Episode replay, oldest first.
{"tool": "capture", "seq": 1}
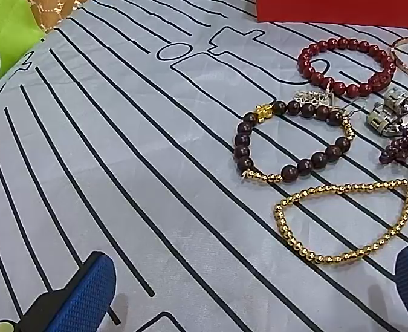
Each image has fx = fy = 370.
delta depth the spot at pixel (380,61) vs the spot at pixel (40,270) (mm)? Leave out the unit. 66
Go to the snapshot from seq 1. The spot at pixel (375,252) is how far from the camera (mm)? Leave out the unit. 138
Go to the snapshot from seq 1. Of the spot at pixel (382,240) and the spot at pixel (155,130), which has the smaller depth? spot at pixel (382,240)
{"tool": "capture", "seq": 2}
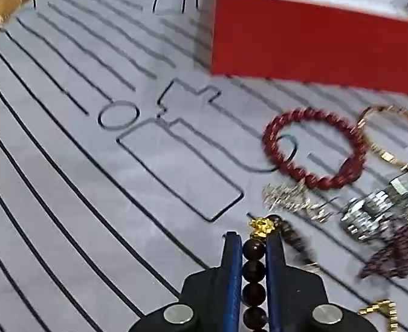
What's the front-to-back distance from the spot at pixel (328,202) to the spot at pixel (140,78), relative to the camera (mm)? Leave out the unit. 59
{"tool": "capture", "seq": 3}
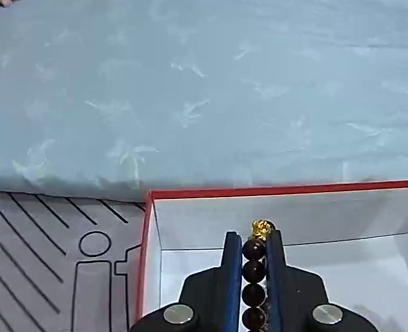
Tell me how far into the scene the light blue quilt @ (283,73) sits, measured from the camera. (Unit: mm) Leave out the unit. 422
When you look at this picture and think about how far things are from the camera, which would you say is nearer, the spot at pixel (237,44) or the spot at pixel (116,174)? spot at pixel (116,174)
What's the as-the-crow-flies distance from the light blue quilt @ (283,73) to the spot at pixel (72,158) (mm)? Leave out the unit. 257
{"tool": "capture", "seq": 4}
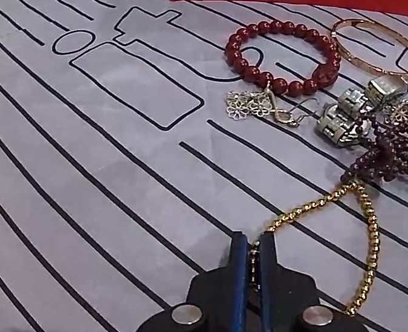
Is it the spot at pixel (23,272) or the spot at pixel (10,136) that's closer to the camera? spot at pixel (23,272)
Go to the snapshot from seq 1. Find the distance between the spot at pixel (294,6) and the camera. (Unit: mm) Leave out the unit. 262
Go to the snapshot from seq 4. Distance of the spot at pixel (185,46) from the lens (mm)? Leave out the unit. 200
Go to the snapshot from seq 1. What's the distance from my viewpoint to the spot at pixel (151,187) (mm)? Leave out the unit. 181
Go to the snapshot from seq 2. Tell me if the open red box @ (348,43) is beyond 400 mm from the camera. no
